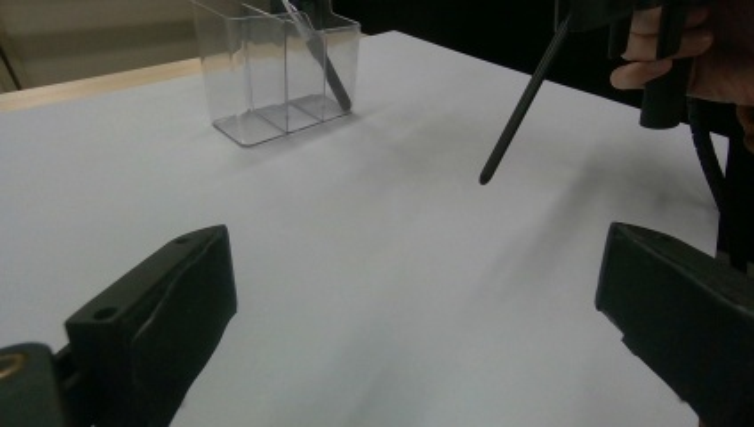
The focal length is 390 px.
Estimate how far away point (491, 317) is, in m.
0.214
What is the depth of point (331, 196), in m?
0.282
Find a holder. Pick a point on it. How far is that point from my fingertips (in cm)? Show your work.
Where the fingertips would meet: at (410, 239), depth ≈ 11.4 cm
Holder: at (278, 56), depth ≈ 29.5 cm
Forward = object depth − fingertip depth = 29.5 − 11.4 = 18.1 cm
Right of the fingertips ≈ -8.6 cm
Down from the fingertips ≈ -12.9 cm
Total distance = √(forward² + right² + down²) = √(18.1² + (-8.6)² + (-12.9)²) = 23.8 cm
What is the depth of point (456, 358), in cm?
19.2
